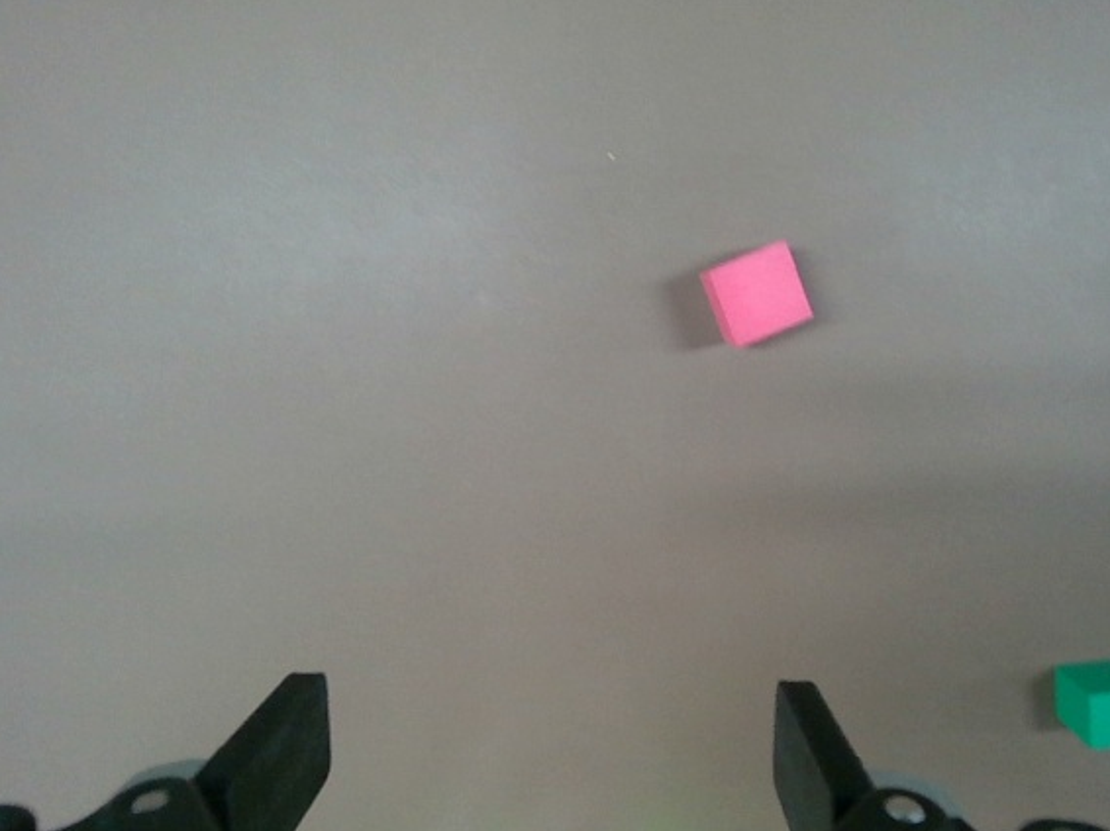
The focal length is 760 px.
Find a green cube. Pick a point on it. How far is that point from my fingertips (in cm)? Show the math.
Where the fingertips would meet: pixel (552, 722), depth ≈ 16.4 cm
Green cube: pixel (1101, 700), depth ≈ 60.9 cm
Forward = object depth - fingertip depth = 60.9 - 16.4 = 44.5 cm
Right of the fingertips ≈ 41.5 cm
Down from the fingertips ≈ 15.2 cm
Distance = √(forward² + right² + down²) = √(44.5² + 41.5² + 15.2²) = 62.7 cm
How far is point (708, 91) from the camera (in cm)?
57.8
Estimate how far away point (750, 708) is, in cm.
67.2
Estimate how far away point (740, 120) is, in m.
0.58
